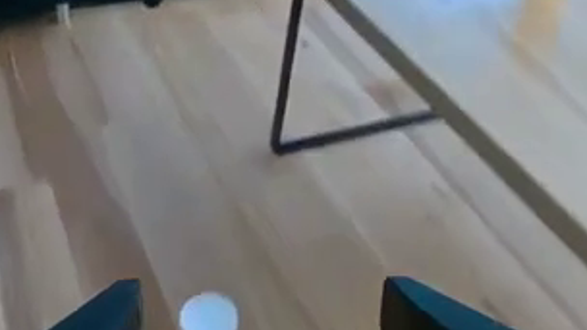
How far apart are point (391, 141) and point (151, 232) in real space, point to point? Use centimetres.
20.3
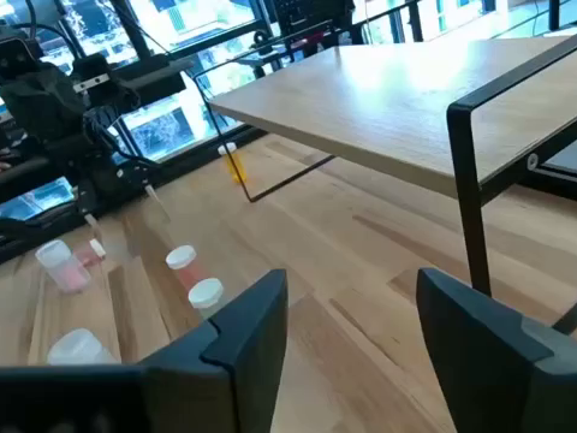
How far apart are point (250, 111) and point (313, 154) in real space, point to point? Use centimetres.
26.5
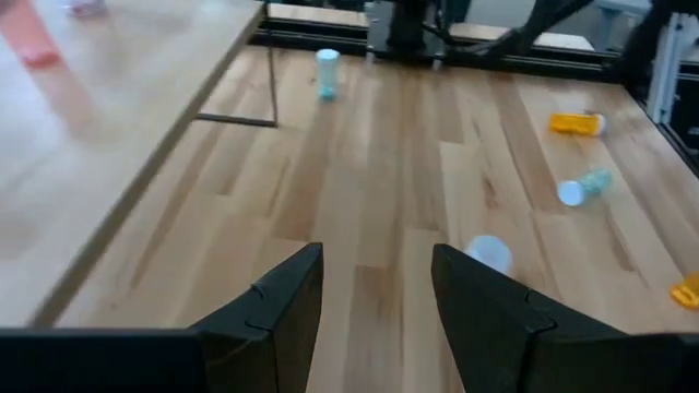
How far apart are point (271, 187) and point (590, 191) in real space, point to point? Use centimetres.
34.7
